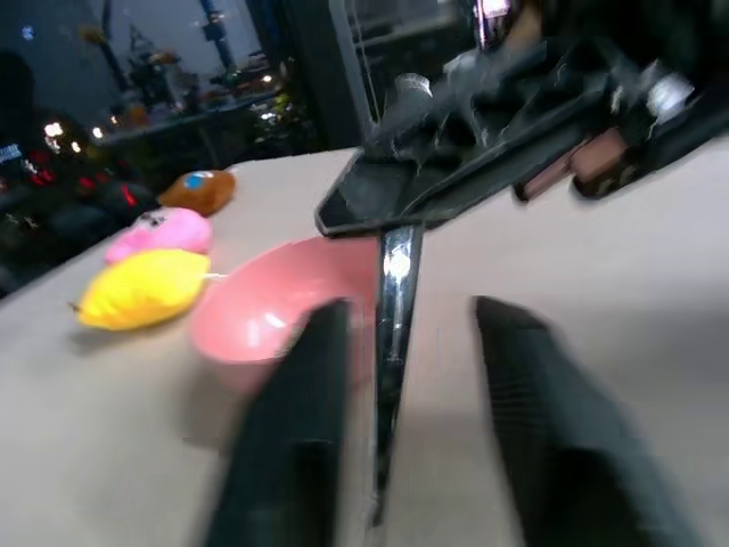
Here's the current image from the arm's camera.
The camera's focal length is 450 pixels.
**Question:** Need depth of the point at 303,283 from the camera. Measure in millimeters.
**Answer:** 306 mm

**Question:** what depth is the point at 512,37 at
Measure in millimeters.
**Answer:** 115 mm

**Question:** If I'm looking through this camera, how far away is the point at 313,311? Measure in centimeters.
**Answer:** 8.9 cm

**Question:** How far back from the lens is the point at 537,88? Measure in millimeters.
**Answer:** 101 mm

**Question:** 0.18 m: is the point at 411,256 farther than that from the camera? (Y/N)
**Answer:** N

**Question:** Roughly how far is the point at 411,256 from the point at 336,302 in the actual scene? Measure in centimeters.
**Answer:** 1.9 cm

